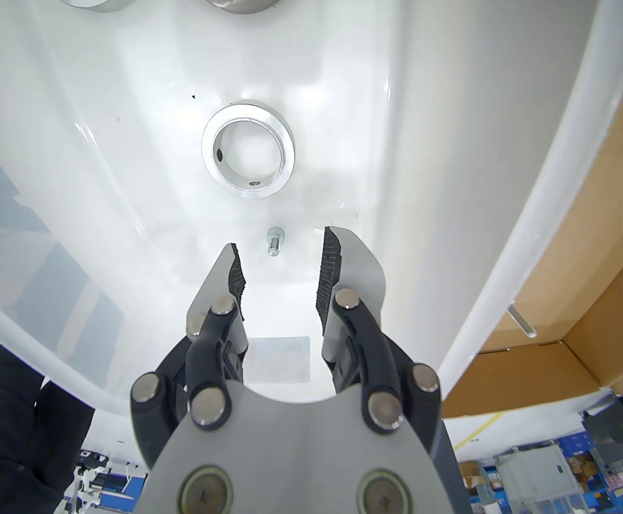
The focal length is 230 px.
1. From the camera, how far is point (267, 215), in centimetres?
16.2
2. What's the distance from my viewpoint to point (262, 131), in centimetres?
12.7
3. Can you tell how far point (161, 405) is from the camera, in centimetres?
6.3
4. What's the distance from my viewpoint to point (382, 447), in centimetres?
5.0
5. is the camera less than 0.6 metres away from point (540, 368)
Yes.
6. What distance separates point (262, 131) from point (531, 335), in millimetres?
269
